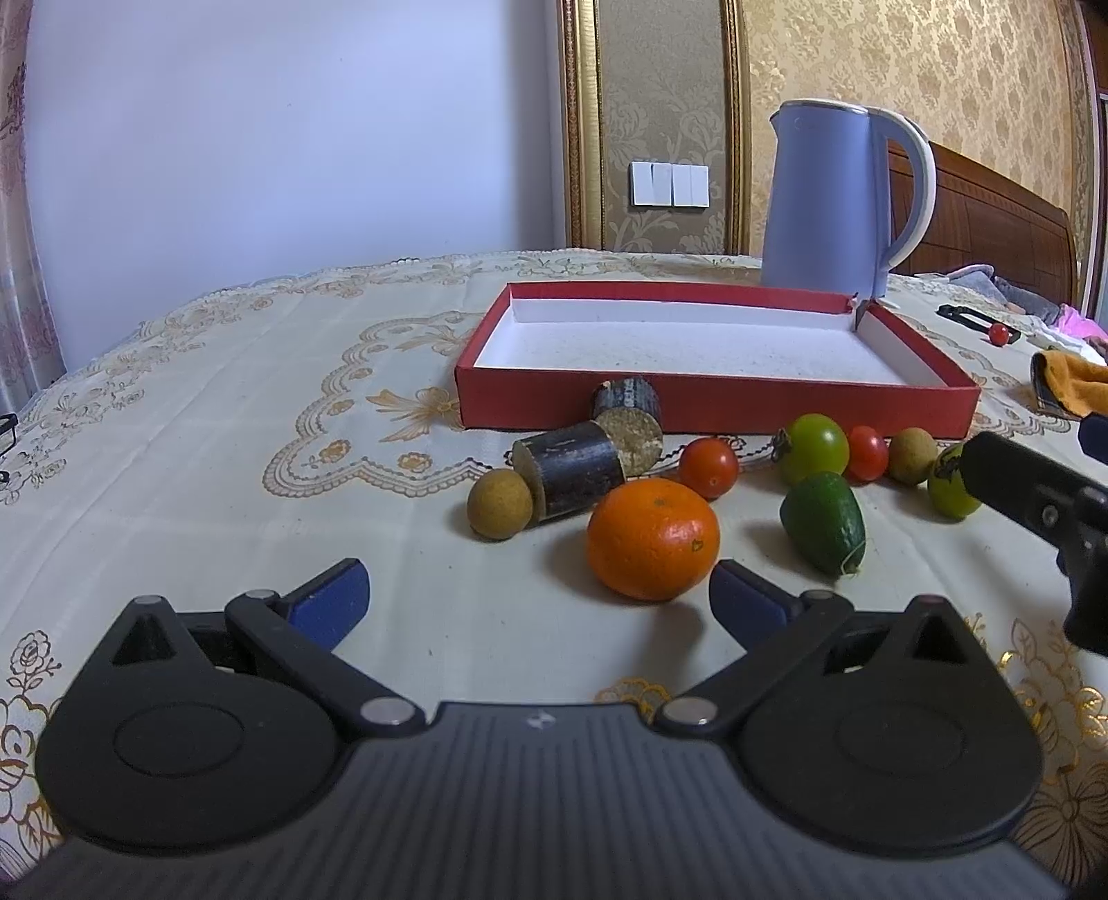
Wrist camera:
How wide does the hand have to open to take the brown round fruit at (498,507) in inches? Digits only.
1.0

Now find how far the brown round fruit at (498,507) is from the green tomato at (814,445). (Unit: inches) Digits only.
5.4

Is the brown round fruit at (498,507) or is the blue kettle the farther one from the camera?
blue kettle

